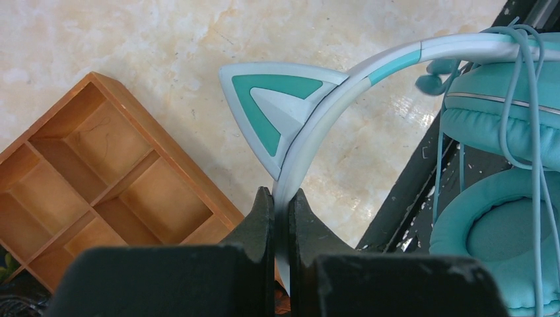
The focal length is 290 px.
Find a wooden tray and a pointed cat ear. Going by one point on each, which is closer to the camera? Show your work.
Wooden tray: pixel (63, 177), depth ≈ 26.2 cm
Pointed cat ear: pixel (275, 92), depth ≈ 11.5 cm
Compare the depths: 11.5 < 26.2
Closer: pointed cat ear
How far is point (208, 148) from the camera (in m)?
0.310
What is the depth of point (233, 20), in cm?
30.1
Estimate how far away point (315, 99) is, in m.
0.116
